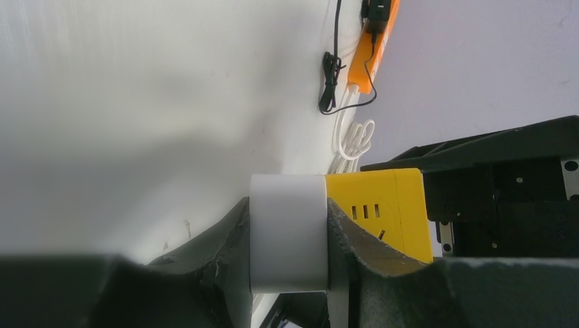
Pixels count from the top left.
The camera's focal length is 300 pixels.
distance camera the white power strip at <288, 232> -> 117 mm
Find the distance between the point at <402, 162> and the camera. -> 204 mm
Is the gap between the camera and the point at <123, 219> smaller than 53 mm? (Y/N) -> N
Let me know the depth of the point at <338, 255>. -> 88 mm
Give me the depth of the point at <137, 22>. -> 76 mm
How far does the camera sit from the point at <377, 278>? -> 47 mm
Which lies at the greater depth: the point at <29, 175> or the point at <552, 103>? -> the point at <552, 103>
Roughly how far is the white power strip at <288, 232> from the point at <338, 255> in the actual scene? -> 33 mm
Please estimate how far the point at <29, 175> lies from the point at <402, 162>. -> 193 mm
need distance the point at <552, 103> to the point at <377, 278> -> 714 mm
